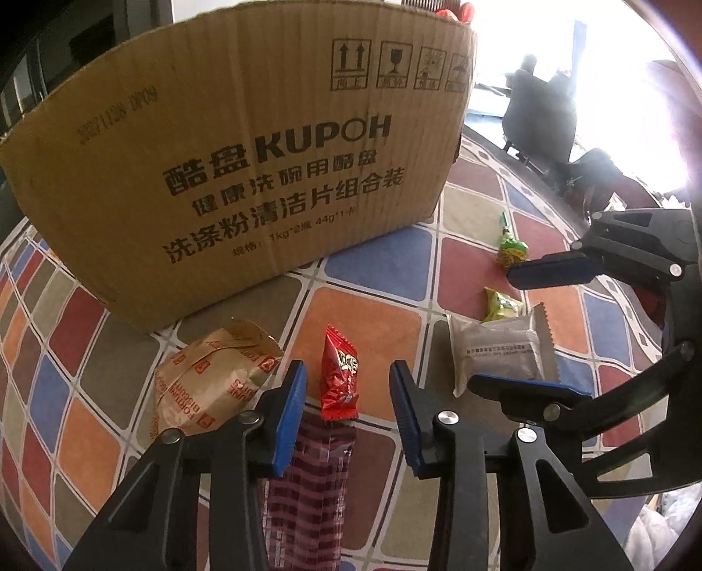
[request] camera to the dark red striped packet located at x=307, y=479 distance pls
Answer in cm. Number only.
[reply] 10.3
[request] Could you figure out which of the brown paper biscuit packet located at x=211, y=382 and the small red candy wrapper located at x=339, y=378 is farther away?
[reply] small red candy wrapper
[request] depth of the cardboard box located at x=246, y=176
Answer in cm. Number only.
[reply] 9.6
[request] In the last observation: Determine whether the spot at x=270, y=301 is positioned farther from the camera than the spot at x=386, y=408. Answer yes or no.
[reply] yes
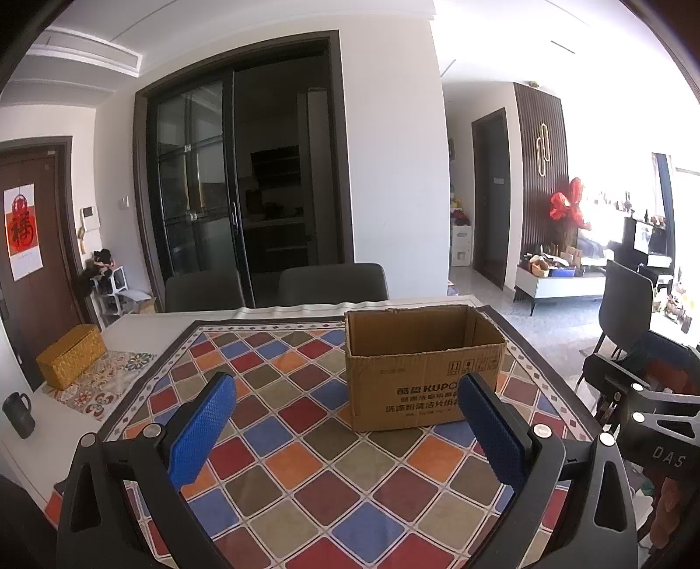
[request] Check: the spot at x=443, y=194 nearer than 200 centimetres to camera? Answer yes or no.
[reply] yes
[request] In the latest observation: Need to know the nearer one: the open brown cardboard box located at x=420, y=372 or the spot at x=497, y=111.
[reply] open brown cardboard box located at x=420, y=372
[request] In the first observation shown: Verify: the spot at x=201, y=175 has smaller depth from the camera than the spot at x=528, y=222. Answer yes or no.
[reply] yes
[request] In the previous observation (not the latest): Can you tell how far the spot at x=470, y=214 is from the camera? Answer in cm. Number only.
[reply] 21.1
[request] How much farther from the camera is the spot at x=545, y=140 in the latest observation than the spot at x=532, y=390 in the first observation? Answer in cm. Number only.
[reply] 164.3
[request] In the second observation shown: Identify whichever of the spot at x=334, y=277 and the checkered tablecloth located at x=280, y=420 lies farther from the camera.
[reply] spot at x=334, y=277
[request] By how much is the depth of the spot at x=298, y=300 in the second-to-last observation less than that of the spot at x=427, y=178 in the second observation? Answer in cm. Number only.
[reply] 122.9
